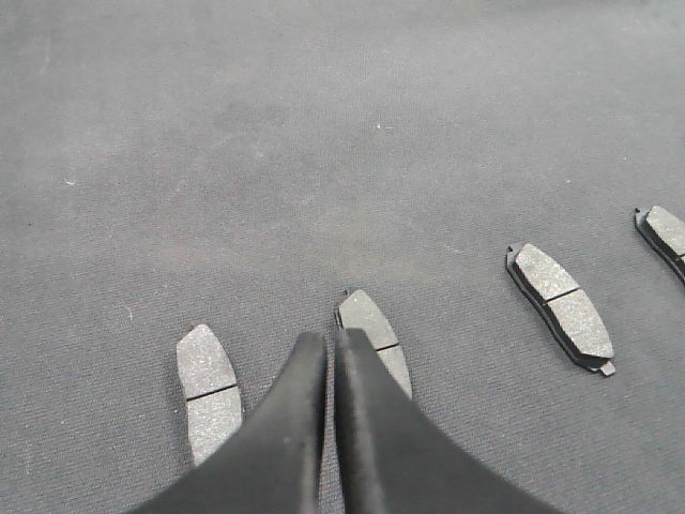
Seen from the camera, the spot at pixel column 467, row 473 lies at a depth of 2.6 in.
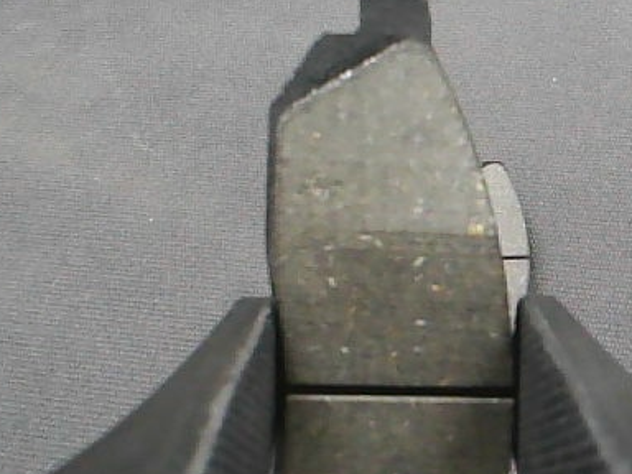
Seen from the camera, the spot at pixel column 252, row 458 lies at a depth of 4.1 in.
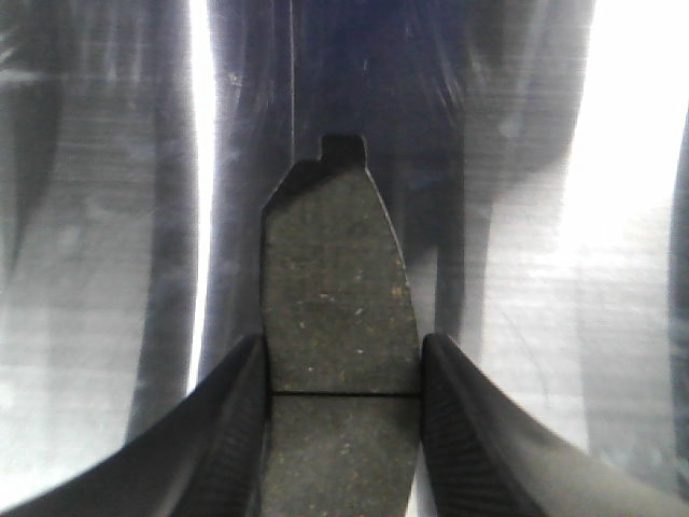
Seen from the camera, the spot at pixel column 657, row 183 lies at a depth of 6.8 in.
